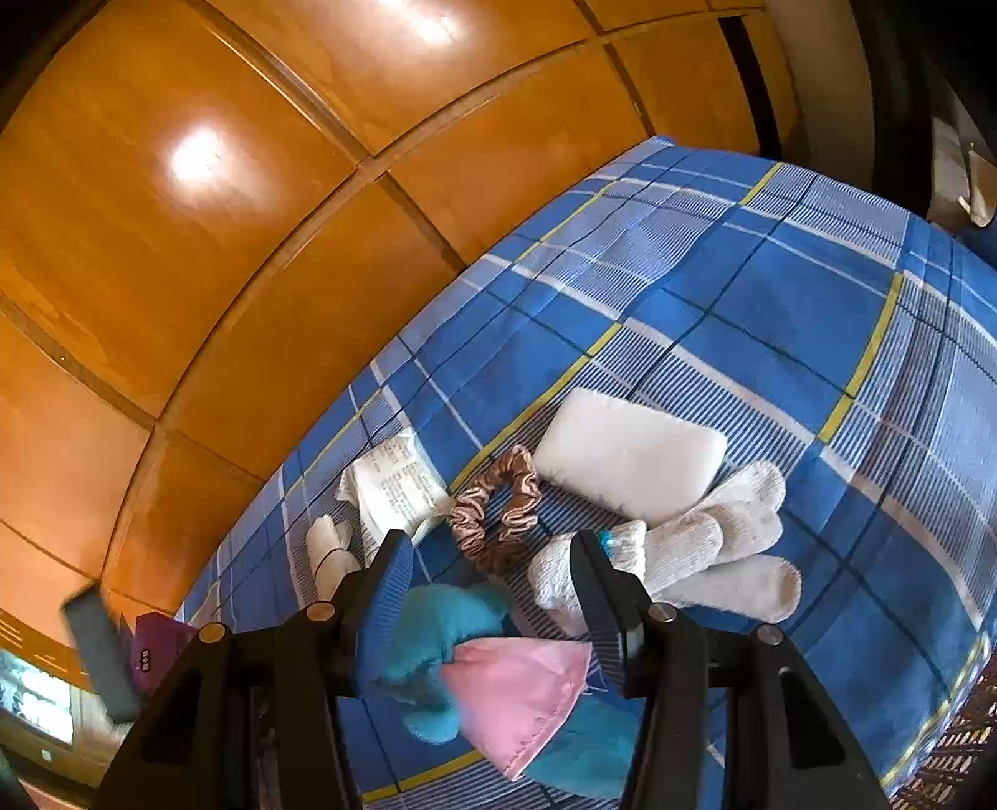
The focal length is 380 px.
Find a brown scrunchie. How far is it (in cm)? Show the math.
Location: (514, 468)
Endpoints: (461, 550), (537, 484)
Size in pixels = sqrt((537 - 461)^2 + (550 - 484)^2) = 101 px
Real size: about 5.2 cm
Depth = focal length * real size / size in pixels = 380 * 5.2 / 101 = 19.6 cm
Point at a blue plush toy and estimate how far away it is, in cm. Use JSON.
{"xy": [586, 757], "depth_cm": 9.5}
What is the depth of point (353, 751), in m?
0.18
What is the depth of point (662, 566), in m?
0.12
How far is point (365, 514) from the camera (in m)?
0.23
